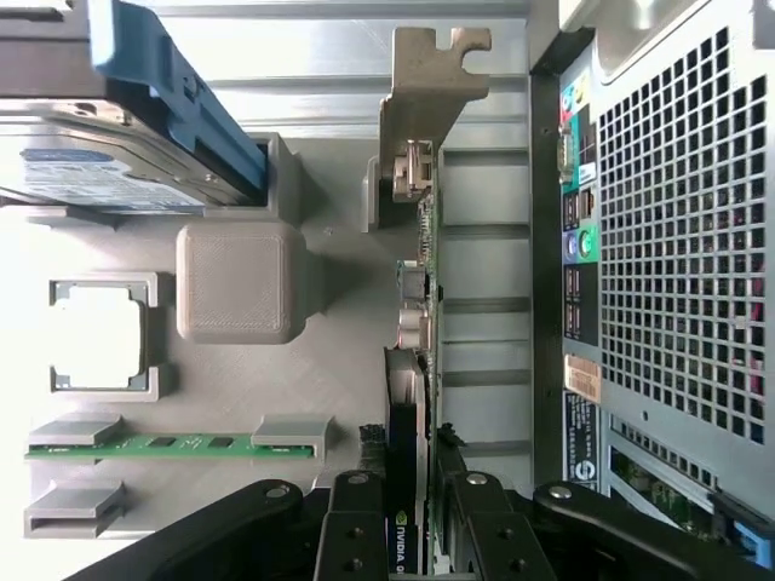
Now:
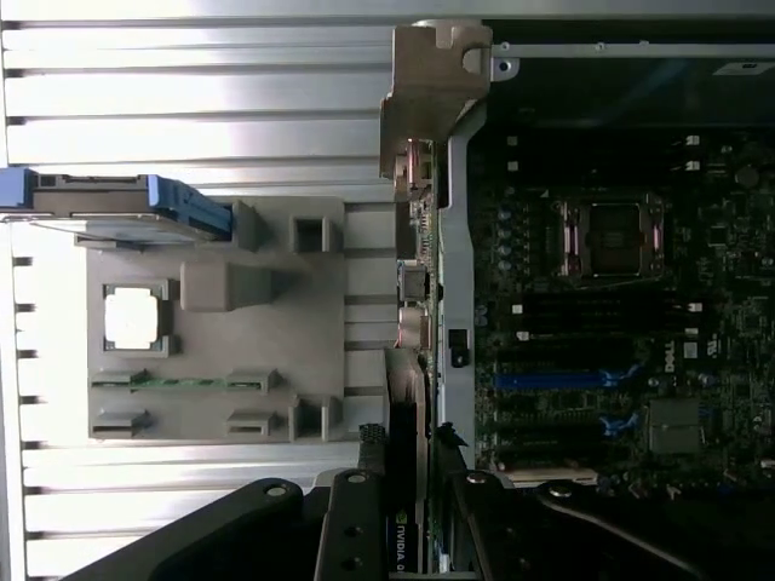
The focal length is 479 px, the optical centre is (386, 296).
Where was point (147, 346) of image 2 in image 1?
[123, 383]
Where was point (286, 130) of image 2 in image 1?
[348, 34]
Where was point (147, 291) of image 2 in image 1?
[123, 292]
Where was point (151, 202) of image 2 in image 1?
[97, 58]
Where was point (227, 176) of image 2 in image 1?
[253, 107]
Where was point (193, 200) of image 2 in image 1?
[204, 101]
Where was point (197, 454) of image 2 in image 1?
hidden
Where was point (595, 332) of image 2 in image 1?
out of view
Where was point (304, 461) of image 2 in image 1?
hidden
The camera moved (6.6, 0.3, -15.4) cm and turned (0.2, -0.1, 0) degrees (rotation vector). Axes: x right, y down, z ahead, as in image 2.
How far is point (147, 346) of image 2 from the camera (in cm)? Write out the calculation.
Match in image 1: (123, 383)
Lens distortion: small
With the camera's turn undone = (123, 383) rotated by (-0.2, 0.1, 0) degrees = (124, 385)
Disparity in y = 385 - 346 = 39 px
Pixels from centre = 385 - 296 = 89 px
Depth = (focal length * move down - pixels from centre * move ahead) / disparity = (479 * 0.3 - 89 * (-15.4)) / 39 = (143.7 - (-1370.6)) / 39 = 1514.3 / 39 = 38.8 cm
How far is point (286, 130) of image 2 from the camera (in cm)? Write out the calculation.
Match in image 1: (348, 34)
Lens distortion: small
With the camera's turn undone = (348, 34) rotated by (-0.2, 0.1, 0) degrees = (349, 36)
Disparity in y = 36 - 130 = -94 px
Pixels from centre = 36 - 296 = -260 px
Depth = (focal length * move down - pixels from centre * move ahead) / disparity = (479 * 0.3 - (-260) * (-15.4)) / (-94) = (143.7 - 4004) / (-94) = -3860.3 / (-94) = 41.1 cm
